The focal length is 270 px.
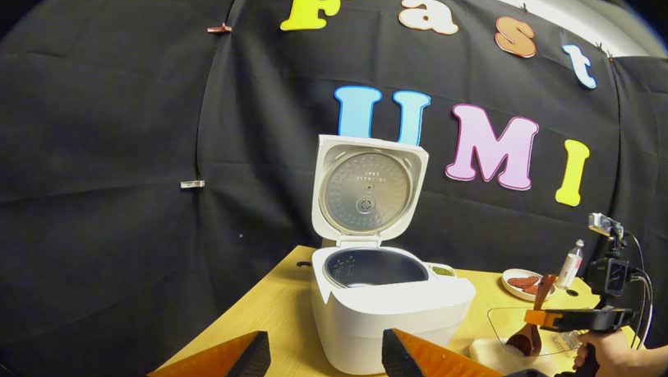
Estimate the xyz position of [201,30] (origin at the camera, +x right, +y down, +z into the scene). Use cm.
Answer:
(-50.2, -72.7, 76.5)

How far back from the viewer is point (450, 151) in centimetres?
84.9

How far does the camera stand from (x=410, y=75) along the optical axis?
2.795 ft

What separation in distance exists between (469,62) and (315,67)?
0.587 meters

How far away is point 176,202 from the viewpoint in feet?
2.593

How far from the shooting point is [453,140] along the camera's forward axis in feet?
2.771

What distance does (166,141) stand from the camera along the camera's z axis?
0.727 m

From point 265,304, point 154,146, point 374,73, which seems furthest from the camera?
point 374,73

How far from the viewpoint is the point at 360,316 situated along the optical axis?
0.281 metres

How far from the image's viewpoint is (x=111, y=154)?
0.520 meters

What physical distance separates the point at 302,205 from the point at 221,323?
1.901ft

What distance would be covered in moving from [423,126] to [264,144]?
570mm

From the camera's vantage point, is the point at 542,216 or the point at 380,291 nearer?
the point at 380,291

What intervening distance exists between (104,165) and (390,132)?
898mm

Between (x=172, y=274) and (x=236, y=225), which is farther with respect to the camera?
(x=236, y=225)

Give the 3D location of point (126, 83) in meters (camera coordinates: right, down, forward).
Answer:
(-0.581, -0.366, 0.519)

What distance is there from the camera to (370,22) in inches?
33.24
